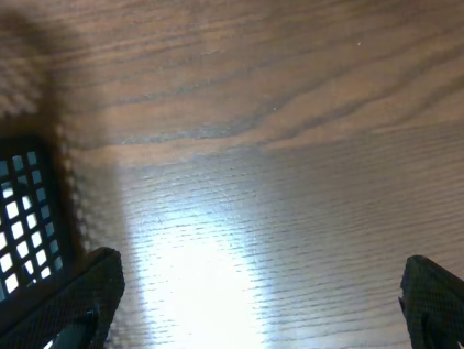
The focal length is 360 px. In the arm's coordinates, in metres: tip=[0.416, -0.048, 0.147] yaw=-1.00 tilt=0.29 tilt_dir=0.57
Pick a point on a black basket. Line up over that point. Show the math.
Black basket: pixel (2, 174)
Where the gripper would land: (260, 169)
Error right in the picture ~ -0.143 m
Error up in the picture ~ 0.006 m
Picture right, in the arm's axes = (cos(yaw), sin(yaw)) = (cos(-1.00), sin(-1.00)) = (0.540, -0.841)
Picture up, in the arm's axes = (-sin(yaw), cos(yaw)) = (0.841, 0.540)
Move = error right * picture right + error up * picture up = -0.143 * (0.540, -0.841) + 0.006 * (0.841, 0.540) = (-0.072, 0.124) m
Target = tip + move = (0.416, -0.048) + (-0.072, 0.124) = (0.344, 0.076) m
Distance to move = sqrt((-0.072)**2 + 0.124**2) = 0.143 m
Lined up already (within 0.02 m)? 0.143 >= 0.02, so no
